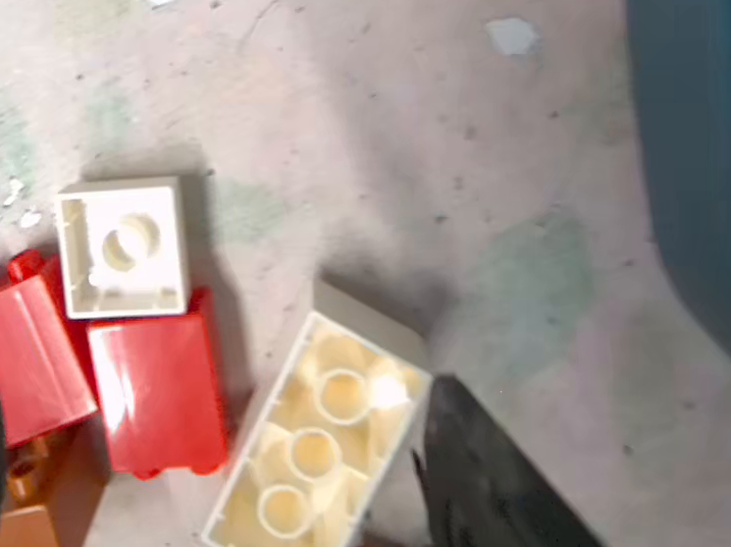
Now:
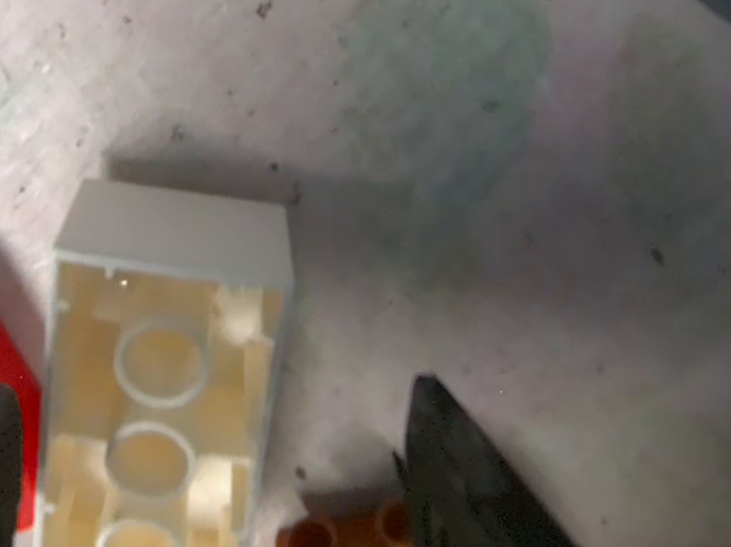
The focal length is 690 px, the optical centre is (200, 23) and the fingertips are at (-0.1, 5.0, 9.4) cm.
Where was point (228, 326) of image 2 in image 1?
[387, 390]
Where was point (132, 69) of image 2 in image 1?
[356, 224]
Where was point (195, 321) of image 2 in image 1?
[369, 378]
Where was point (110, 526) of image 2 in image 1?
[275, 486]
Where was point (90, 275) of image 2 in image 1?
[322, 330]
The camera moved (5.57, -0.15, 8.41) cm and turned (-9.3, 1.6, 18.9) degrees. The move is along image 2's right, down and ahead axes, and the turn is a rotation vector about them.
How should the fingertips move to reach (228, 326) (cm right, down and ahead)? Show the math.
In image 1: (387, 390)
Lens distortion: small
Without the rotation = (387, 390) rotated by (9.3, -1.6, -18.9) degrees = (440, 186)
Disparity in x = 440 - 228 = 212 px
Pixels from centre = 440 - 200 = 240 px
Depth = (focal length * move right - pixels from centre * move ahead) / disparity = (690 * 5.57 - 240 * 8.41) / 212 = (3843.3 - 2018.4) / 212 = 1824.9 / 212 = 8.6 cm
Right of the camera ≈ 0.3 cm
Down from the camera ≈ 3.5 cm
Offset = (right, down, depth) - fingertips = (0.3, 3.5, 8.6) - (-0.1, 5.0, 9.4) = (0.4, -1.5, -0.8) cm
Between the fingers? maybe
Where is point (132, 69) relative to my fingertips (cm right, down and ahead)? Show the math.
In image 1: (356, 224)
Lens distortion: small
Without the rotation = (356, 224) rotated by (9.3, -1.6, -18.9) degrees = (369, 53)
Disparity in x = 369 - 132 = 237 px
Pixels from centre = 369 - 200 = 169 px
Depth = (focal length * move right - pixels from centre * move ahead) / disparity = (690 * 5.57 - 169 * 8.41) / 237 = (3843.3 - 1421.29) / 237 = 2422.01 / 237 = 10.2 cm
Right of the camera = (x - centre x) * depth / focal length = (132 - 200) * 10.2 / 690 = -1.0 cm
Down from the camera = (y - centre y) * depth / focal length = (69 - 23) * 10.2 / 690 = 0.7 cm
Offset = (right, down, depth) - fingertips = (-1.0, 0.7, 10.2) - (-0.1, 5.0, 9.4) = (-0.9, -4.3, 0.8) cm
Between the fingers? no
